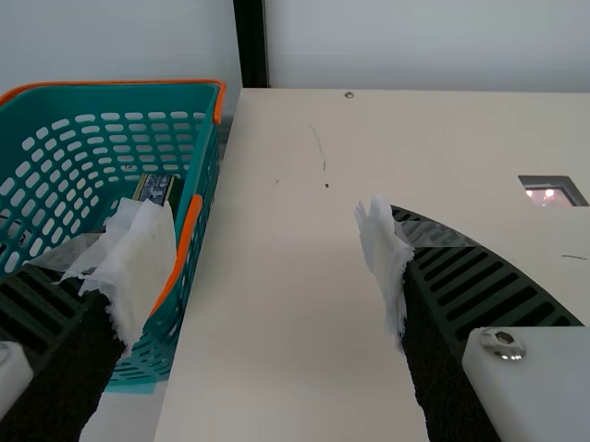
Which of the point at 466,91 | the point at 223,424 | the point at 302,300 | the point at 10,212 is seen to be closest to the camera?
the point at 223,424

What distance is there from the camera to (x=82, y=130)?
1.743 ft

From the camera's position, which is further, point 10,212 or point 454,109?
point 454,109

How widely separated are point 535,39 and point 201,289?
0.605 metres

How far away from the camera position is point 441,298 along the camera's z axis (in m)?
0.083

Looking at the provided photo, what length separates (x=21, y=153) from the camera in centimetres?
44.2

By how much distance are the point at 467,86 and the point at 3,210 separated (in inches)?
27.20

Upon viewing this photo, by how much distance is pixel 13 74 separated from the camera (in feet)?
2.053

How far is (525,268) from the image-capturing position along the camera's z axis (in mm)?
352

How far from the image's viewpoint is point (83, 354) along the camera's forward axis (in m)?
0.081

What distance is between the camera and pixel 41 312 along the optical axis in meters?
0.080

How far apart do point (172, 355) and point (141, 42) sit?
0.496 meters

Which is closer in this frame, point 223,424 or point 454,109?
point 223,424

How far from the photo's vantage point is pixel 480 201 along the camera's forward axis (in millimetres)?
409

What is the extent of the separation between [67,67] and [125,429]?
57.7cm

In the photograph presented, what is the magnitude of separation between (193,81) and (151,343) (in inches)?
13.84

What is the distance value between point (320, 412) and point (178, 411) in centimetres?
10.6

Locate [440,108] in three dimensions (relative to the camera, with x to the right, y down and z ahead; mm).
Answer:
(216, -166, 528)

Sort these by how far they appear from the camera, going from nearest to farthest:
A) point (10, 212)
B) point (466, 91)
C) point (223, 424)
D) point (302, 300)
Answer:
point (223, 424)
point (302, 300)
point (10, 212)
point (466, 91)

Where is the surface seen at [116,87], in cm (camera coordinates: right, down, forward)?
(-25.1, -18.8, 50.1)

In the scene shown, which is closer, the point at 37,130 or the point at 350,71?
the point at 37,130

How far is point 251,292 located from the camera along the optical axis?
13.24 inches

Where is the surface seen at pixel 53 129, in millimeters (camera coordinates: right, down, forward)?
(-337, -127, 496)
